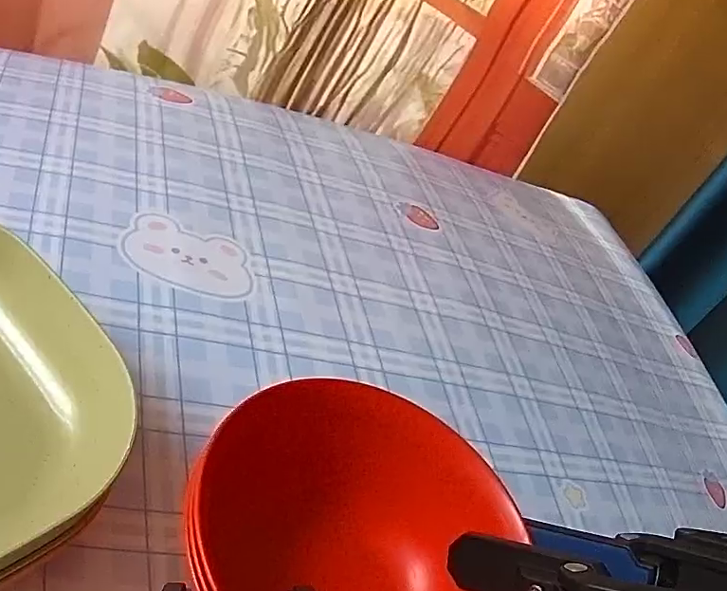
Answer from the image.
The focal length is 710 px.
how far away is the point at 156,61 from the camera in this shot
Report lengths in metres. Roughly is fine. about 0.52 metres
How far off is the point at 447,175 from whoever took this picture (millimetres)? about 529 millimetres
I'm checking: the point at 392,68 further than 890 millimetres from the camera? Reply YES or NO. NO
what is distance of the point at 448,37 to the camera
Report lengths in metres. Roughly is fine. about 0.54 metres
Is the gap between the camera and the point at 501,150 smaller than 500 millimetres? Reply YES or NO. NO
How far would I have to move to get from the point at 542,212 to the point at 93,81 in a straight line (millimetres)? about 359 millimetres
